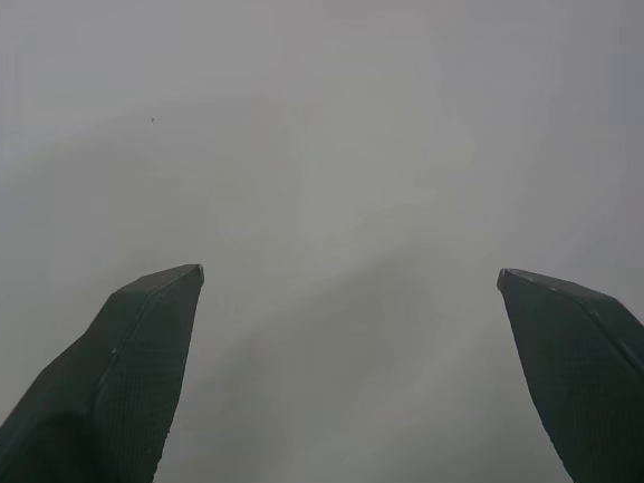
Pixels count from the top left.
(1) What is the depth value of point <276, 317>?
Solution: Roughly 5 inches.
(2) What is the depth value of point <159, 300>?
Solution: Roughly 3 inches.
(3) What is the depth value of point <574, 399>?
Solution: Roughly 3 inches.
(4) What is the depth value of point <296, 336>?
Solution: Roughly 5 inches.
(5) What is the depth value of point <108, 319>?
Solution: Roughly 3 inches.
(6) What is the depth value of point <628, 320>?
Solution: Roughly 3 inches.
